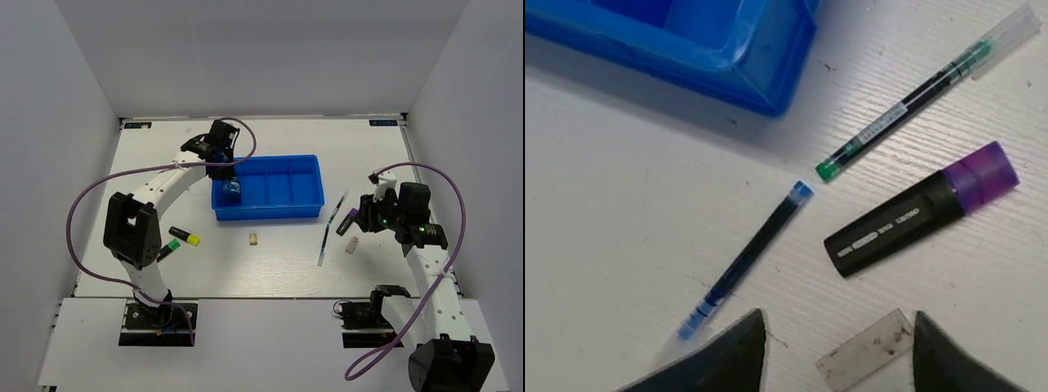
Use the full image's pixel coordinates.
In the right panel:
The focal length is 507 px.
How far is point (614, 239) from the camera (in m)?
0.297
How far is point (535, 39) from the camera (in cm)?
30.3
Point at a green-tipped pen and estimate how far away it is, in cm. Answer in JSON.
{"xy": [930, 84], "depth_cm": 26.7}
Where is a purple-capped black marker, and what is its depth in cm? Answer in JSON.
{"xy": [917, 213], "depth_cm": 26.0}
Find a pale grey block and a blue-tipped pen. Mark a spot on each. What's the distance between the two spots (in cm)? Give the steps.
Pale grey block: pixel (865, 351), depth ≈ 26.8 cm
Blue-tipped pen: pixel (743, 265), depth ≈ 28.3 cm
Difference in the image plane ≈ 8.2 cm
Depth difference = 28.3 − 26.8 = 1.5 cm
Distance = √(difference in the image plane² + depth difference²) = √(8.2² + 1.5²) = 8.3 cm
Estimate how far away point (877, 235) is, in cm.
26.4
